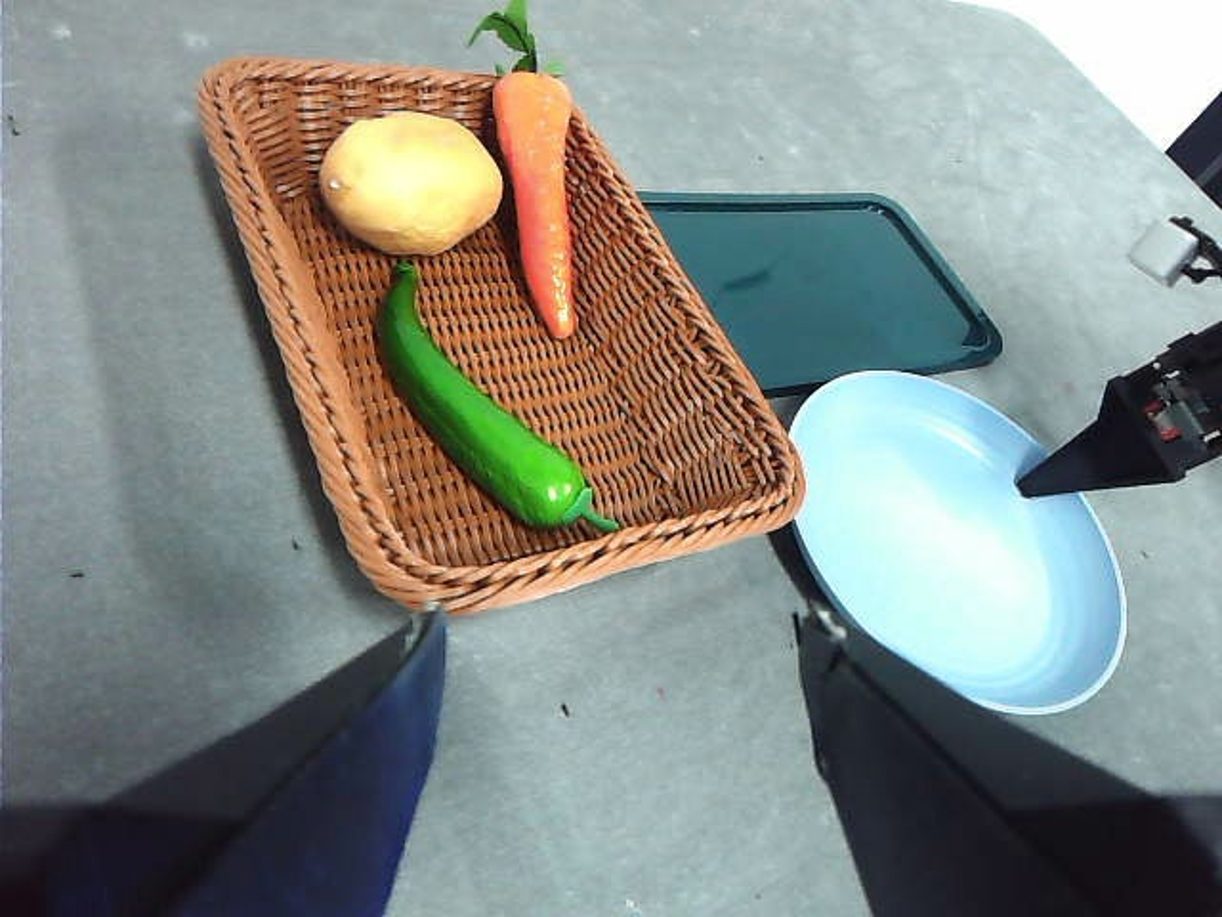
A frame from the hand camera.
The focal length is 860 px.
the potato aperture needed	8 cm
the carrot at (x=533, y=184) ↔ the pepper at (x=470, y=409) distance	14 cm
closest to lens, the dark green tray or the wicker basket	the wicker basket
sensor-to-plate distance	47 cm
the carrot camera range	43 cm
